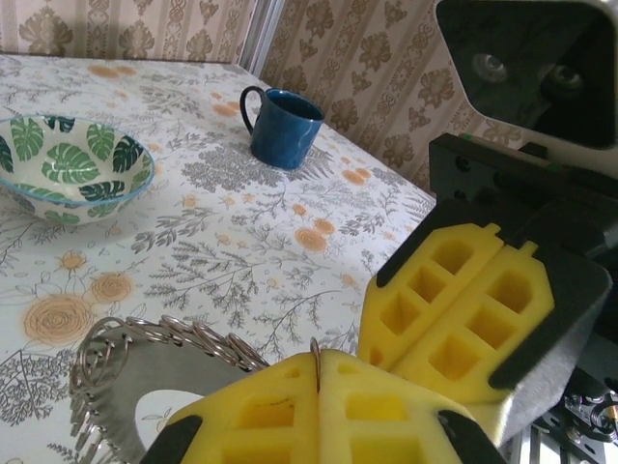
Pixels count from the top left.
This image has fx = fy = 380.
- Give me the range from the camera to the point at (322, 165).
- 61.3 centimetres
- Give me the range from the camera to the point at (272, 103).
- 48.9 centimetres
- Give me the range from the camera to the point at (68, 341).
- 24.7 centimetres
- Give me the range from the camera to the point at (317, 157).
- 62.9 centimetres
- Give me the range from the camera to the point at (407, 24).
- 67.8 centimetres
- Give me the range from the camera to the point at (424, 320).
- 10.5 centimetres
